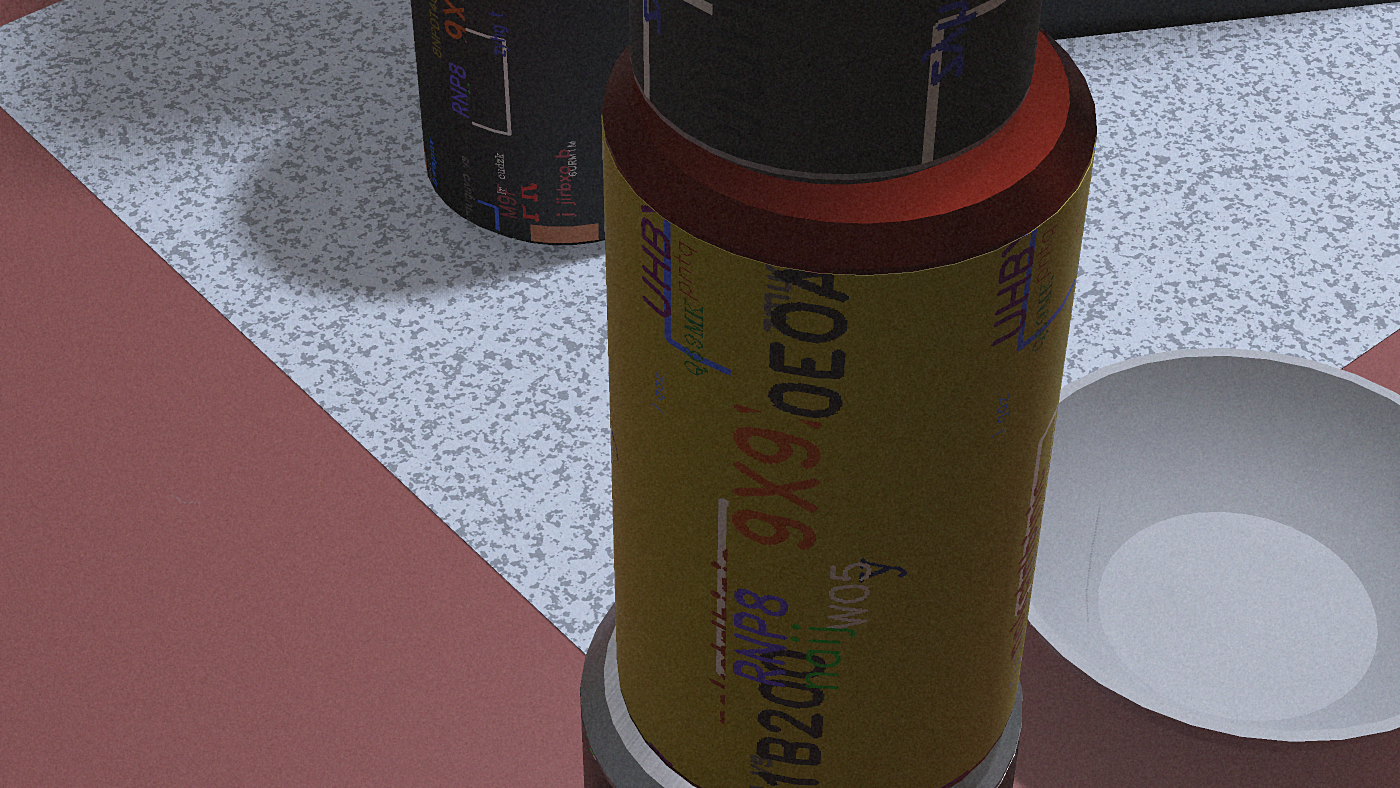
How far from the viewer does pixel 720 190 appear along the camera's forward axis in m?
0.317

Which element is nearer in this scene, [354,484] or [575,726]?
[575,726]

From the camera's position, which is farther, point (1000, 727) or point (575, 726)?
point (575, 726)

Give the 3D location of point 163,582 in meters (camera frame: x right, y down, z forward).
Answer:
(-0.134, 0.047, 0.627)

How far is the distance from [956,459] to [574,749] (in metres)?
0.267

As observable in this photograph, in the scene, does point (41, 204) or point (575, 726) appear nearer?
point (575, 726)

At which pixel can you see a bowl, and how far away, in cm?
(1228, 547), 63.1 cm

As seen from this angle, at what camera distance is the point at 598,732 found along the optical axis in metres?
0.412

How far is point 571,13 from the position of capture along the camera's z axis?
2.157 ft

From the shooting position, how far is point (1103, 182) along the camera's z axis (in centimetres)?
74.2

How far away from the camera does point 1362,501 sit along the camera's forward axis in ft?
2.069

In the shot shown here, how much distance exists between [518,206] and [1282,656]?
24.4cm

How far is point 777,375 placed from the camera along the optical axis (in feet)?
1.073

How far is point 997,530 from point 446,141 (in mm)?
375

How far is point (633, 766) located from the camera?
40.5 centimetres

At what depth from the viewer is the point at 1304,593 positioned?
24.40 inches

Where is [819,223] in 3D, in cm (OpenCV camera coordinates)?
(1.5, -2.1, 31.3)

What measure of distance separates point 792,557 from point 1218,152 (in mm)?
437
